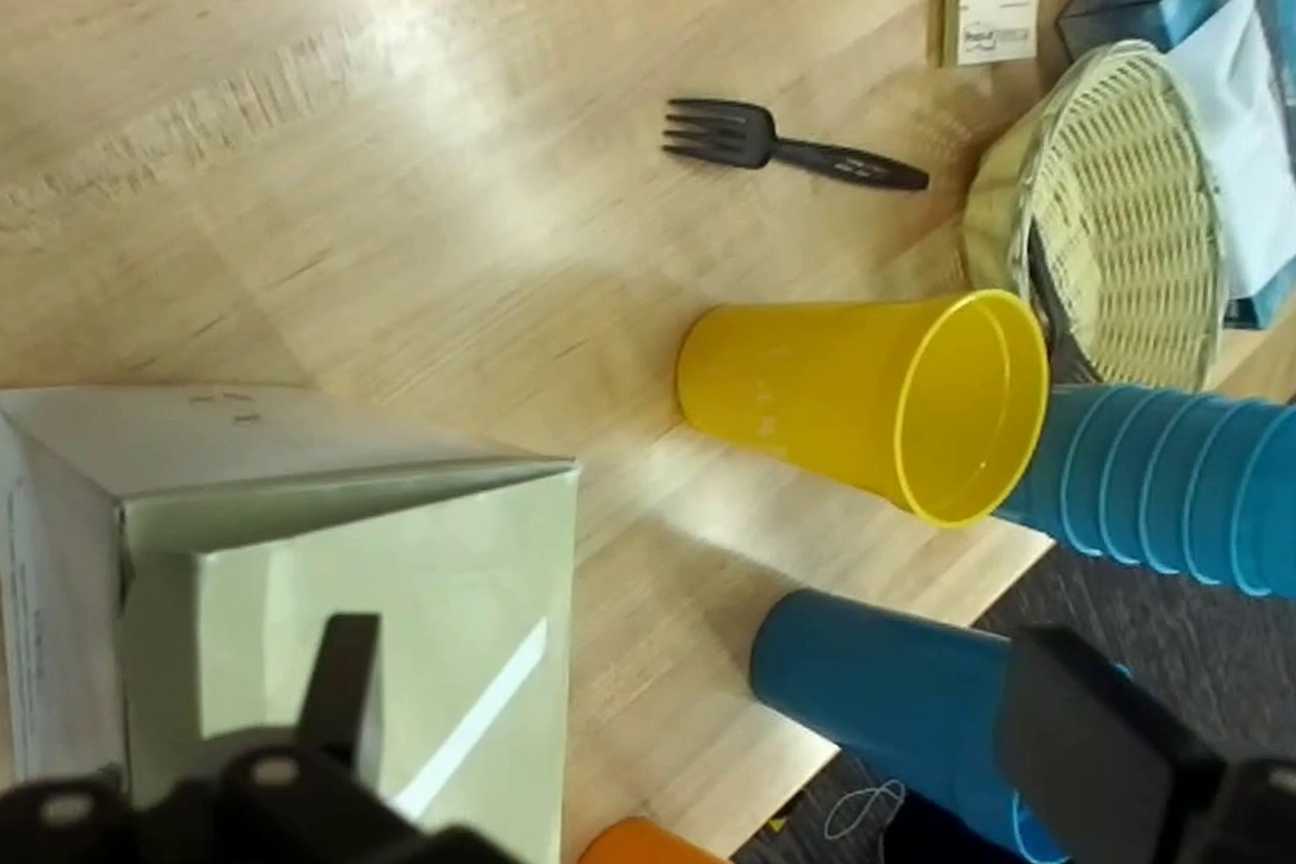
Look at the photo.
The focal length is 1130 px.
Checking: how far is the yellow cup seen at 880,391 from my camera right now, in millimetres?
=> 394
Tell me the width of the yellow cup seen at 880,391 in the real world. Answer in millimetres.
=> 72
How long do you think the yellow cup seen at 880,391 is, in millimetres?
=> 137
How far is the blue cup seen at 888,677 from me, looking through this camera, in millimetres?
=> 500
